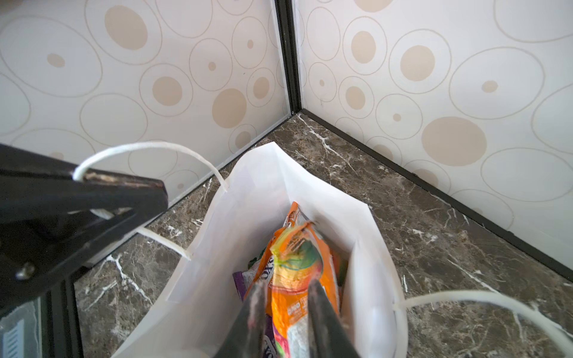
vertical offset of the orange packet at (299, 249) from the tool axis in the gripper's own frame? 0.066 m down.
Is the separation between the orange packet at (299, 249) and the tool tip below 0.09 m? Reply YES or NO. NO.
